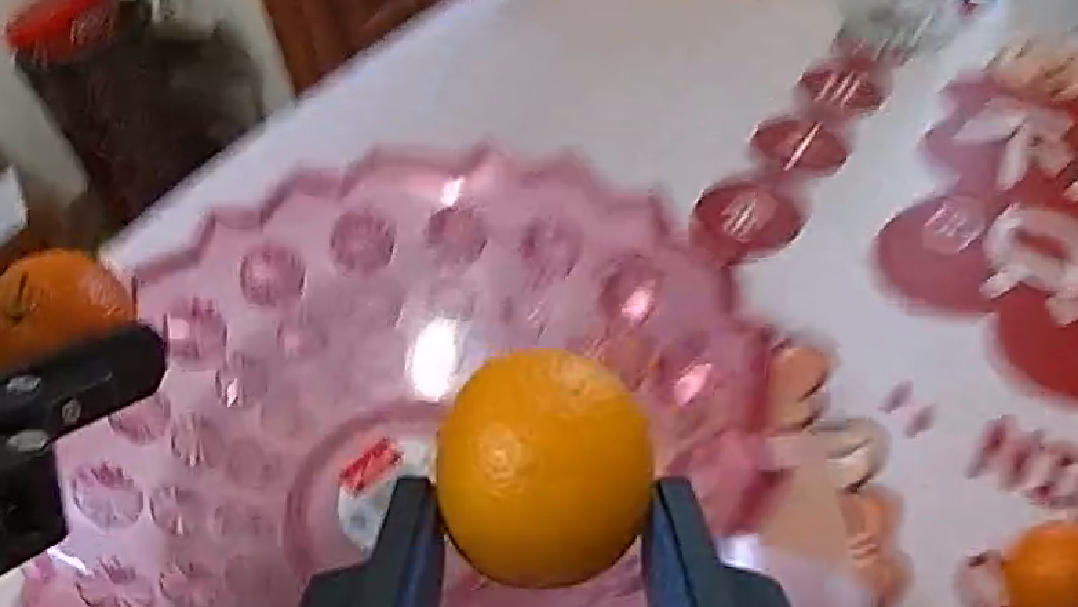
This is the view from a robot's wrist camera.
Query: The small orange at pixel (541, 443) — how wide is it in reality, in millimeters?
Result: Best guess: 30 mm.
